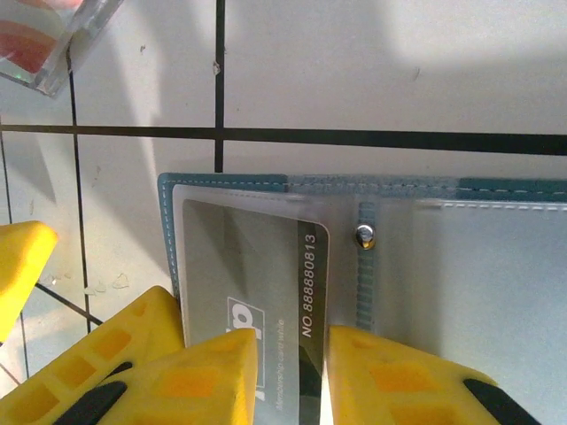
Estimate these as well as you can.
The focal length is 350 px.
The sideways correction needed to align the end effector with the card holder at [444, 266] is 3 centimetres right.
